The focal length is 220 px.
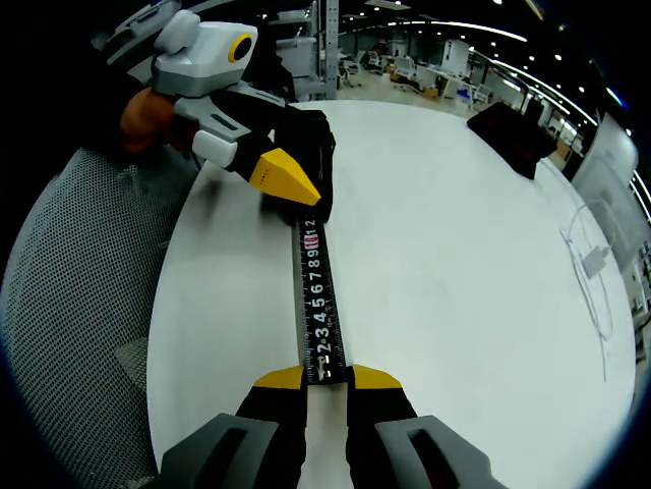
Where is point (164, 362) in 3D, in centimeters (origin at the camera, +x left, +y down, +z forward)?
(12.6, 8.0, 11.7)

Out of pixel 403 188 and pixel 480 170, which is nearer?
pixel 403 188

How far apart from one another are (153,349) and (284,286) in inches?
4.99

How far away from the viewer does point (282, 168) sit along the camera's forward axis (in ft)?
0.439

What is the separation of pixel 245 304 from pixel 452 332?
15.6 centimetres

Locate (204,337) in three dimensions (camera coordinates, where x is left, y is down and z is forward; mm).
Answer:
(90, 57, 131)

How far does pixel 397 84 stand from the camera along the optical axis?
2700 mm

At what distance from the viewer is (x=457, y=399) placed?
0.110 metres

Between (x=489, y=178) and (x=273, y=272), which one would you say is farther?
(x=489, y=178)

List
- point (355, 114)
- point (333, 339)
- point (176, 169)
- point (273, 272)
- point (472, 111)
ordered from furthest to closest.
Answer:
point (472, 111), point (355, 114), point (176, 169), point (273, 272), point (333, 339)

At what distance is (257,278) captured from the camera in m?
0.159

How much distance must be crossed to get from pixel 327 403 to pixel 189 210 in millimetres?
228

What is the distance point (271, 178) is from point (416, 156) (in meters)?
0.224

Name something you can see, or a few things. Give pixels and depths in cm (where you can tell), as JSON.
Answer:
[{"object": "case", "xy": [306, 143]}, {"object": "blade", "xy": [316, 295], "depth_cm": 12.5}]

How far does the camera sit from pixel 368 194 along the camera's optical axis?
8.31 inches

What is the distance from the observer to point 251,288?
15.4 cm

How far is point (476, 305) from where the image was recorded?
14.9 centimetres

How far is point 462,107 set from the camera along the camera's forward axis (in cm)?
254.5
